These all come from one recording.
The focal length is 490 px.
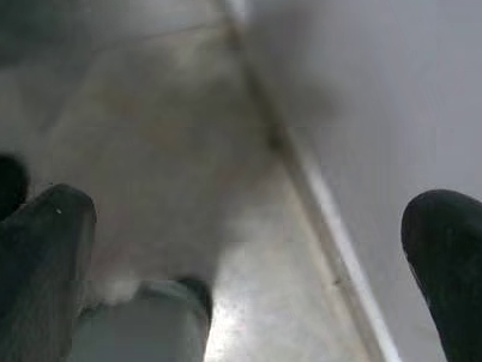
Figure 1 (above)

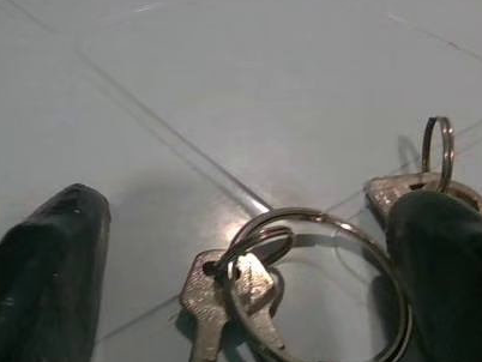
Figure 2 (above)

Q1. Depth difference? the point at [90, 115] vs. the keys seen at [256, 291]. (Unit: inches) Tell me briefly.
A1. About 1.4 inches further away.

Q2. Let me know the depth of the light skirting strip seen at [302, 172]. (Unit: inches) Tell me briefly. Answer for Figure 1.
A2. Around 23.7 inches.

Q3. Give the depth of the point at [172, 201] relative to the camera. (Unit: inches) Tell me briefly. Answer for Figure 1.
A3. Around 23.8 inches.

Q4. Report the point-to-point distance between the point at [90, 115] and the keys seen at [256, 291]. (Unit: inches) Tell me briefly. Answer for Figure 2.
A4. Looks like 2.7 inches.

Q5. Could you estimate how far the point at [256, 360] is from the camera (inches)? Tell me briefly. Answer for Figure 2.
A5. Estimated at 3.6 inches.

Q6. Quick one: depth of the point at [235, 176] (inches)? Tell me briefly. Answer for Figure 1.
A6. Around 23.9 inches.

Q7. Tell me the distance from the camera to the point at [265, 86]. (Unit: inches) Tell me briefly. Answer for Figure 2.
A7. About 5.8 inches.

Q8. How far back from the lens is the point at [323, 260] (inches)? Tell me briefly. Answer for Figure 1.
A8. Close to 24.0 inches.

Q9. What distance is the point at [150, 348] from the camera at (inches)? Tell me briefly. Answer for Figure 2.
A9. I'd estimate 3.5 inches.

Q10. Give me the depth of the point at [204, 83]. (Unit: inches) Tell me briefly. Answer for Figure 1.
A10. Looks like 24.0 inches.

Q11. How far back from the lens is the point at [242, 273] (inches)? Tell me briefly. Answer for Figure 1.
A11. Around 23.8 inches.

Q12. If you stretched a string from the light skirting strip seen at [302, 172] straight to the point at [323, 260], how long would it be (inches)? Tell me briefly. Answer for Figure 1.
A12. Roughly 4.4 inches in a straight line.

